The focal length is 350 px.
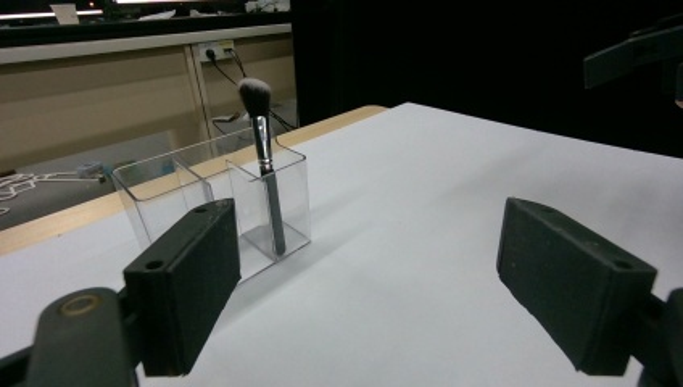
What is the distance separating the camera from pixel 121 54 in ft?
4.390

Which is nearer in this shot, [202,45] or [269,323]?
[269,323]

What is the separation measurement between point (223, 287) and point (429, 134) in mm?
523

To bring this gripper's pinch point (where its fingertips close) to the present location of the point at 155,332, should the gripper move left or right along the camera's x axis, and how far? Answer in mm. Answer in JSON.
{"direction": "left", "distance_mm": 44}

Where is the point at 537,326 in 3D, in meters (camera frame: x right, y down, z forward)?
(0.138, 0.093, 0.244)

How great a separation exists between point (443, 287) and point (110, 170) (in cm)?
212.1

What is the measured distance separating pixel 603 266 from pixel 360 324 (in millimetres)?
202

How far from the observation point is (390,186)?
421 mm

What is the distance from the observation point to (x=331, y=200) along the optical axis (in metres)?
0.393

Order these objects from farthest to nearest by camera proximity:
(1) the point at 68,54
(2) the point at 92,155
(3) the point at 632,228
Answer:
(2) the point at 92,155, (1) the point at 68,54, (3) the point at 632,228

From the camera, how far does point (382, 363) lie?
221 millimetres

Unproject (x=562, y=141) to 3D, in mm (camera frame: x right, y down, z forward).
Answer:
(341, -81, 535)

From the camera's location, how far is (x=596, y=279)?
0.215ft

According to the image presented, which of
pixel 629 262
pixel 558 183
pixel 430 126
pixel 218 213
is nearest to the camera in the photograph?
pixel 629 262

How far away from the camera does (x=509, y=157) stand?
0.488m

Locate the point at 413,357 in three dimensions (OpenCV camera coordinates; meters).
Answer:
(0.046, 0.105, 0.225)

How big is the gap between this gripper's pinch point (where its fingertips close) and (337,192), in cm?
29.4

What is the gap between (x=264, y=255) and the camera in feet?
0.952

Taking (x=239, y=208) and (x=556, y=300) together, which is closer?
(x=556, y=300)

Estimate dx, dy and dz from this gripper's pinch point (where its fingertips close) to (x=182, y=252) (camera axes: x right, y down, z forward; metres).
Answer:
(-0.041, 0.004, -0.045)

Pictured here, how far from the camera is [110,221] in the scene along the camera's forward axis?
362 mm

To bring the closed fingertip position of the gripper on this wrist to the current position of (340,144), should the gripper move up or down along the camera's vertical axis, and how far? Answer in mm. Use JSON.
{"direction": "up", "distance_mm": 83}

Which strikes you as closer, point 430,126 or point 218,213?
point 218,213

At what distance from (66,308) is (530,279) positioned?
0.095m

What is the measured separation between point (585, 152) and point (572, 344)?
0.531 meters

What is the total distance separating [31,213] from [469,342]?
82.62 inches

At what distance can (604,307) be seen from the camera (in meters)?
0.065
